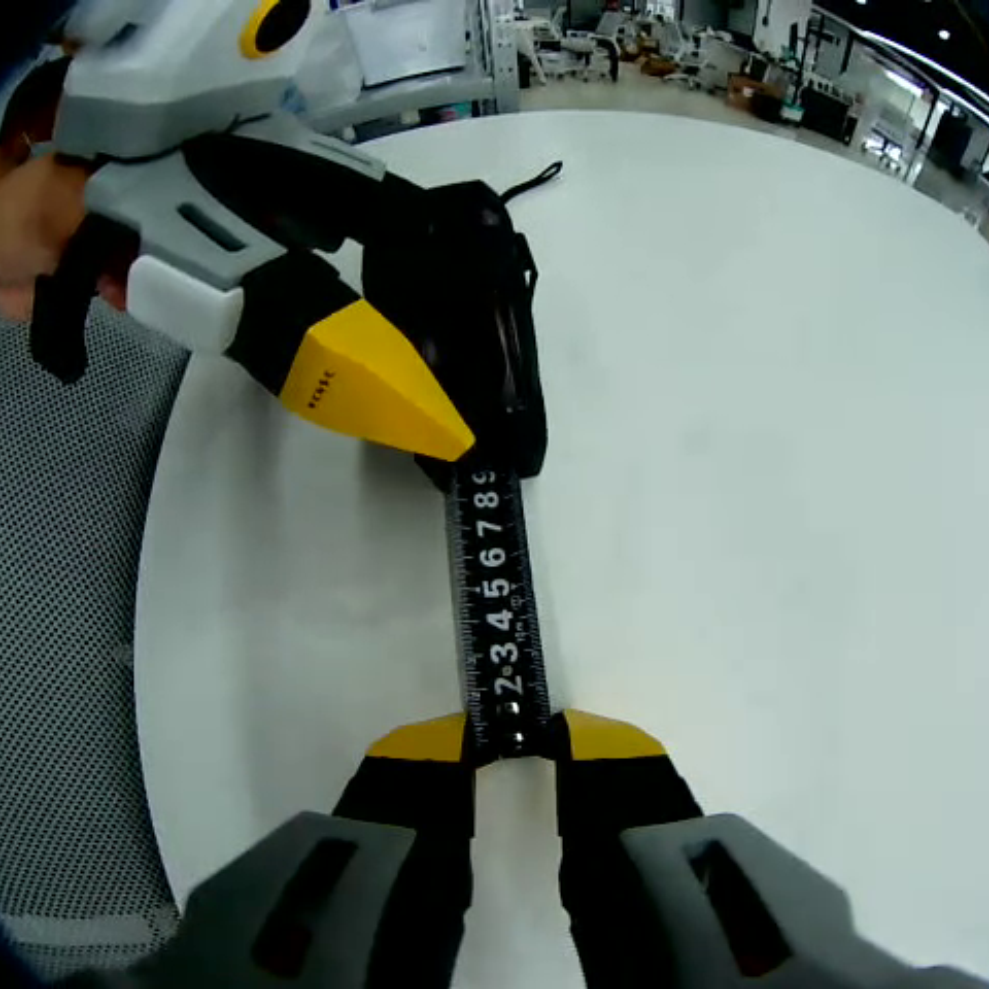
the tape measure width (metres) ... 0.02
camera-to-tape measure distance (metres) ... 0.12
